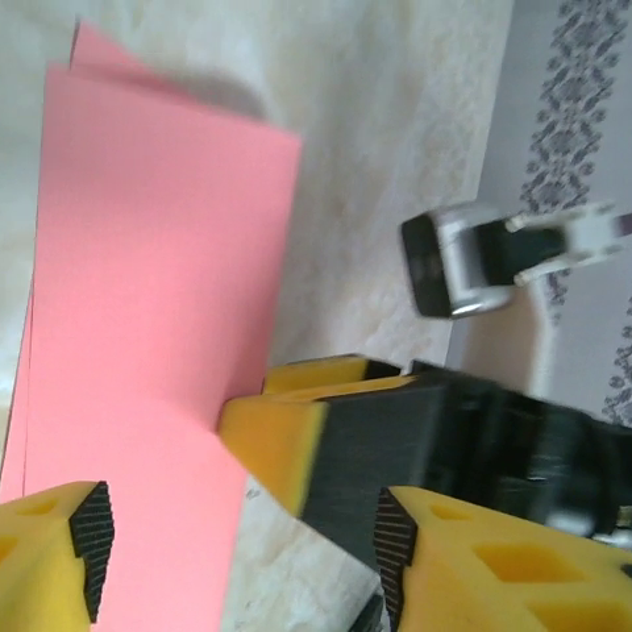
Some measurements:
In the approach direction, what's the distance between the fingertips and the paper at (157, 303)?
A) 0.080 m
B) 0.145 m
A

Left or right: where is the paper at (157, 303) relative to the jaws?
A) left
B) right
A

